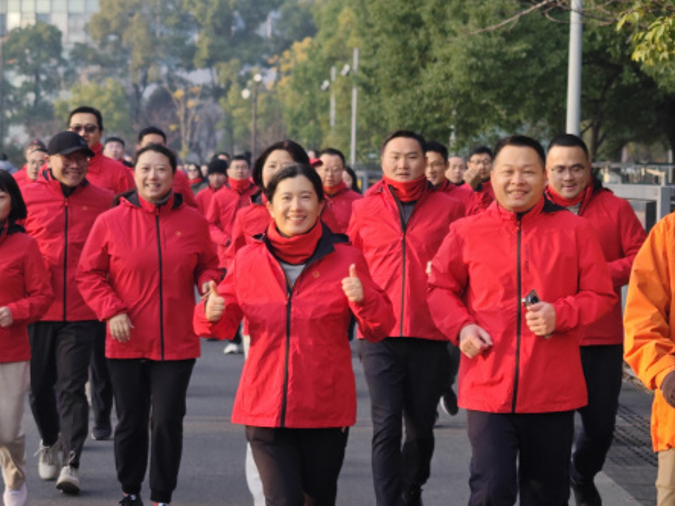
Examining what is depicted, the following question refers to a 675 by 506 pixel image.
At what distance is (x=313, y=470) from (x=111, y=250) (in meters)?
2.09

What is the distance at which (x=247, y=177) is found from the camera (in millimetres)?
14258

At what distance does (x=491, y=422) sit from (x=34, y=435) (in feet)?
17.9

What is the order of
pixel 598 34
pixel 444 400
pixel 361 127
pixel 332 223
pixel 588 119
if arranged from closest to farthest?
1. pixel 332 223
2. pixel 444 400
3. pixel 598 34
4. pixel 588 119
5. pixel 361 127

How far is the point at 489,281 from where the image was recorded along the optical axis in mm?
5950

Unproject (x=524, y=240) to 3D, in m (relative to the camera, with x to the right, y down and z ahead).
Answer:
(0.72, -0.05, 5.96)

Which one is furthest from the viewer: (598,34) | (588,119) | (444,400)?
(588,119)

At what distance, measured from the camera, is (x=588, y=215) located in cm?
770

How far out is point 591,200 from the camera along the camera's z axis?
7759mm

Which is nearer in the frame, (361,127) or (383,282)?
(383,282)

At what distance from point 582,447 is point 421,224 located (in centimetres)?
137

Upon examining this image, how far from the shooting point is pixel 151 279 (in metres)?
7.56

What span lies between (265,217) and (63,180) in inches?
47.1

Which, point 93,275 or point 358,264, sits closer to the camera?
point 358,264

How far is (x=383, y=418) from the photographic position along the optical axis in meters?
7.30

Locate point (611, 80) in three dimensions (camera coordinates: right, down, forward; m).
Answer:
(5.43, -3.43, 30.61)

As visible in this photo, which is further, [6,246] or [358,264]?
[6,246]

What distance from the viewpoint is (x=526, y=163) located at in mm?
6009

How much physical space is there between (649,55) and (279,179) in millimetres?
5292

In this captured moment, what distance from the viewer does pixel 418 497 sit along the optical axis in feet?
25.3

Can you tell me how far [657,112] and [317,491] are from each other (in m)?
28.0

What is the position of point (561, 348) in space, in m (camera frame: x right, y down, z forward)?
(0.86, 0.36, 5.92)

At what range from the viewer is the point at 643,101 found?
32.0 metres
